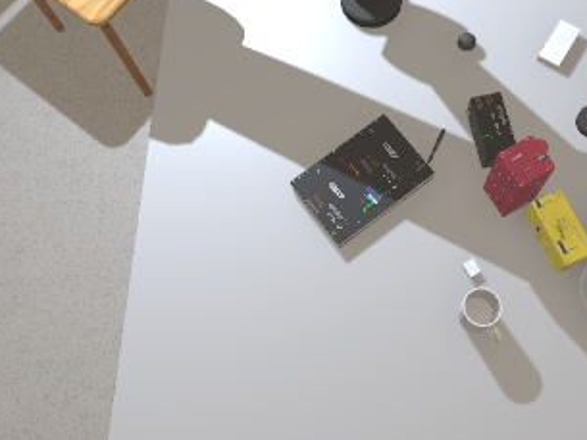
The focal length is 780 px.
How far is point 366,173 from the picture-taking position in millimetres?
1541

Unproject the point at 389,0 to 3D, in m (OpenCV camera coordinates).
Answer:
(0.208, -0.472, 1.634)

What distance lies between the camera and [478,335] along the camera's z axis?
57.69 inches

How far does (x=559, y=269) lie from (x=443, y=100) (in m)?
0.416

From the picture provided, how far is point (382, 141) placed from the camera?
155.7cm

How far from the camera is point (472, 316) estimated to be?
4.828 ft

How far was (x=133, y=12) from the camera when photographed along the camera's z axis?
2.453m

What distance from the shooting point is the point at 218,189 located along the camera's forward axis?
5.226ft

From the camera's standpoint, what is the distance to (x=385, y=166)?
1.542 m

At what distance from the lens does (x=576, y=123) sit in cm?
155.2

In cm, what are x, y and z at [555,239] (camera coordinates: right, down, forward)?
(48.4, 3.6, 142.1)

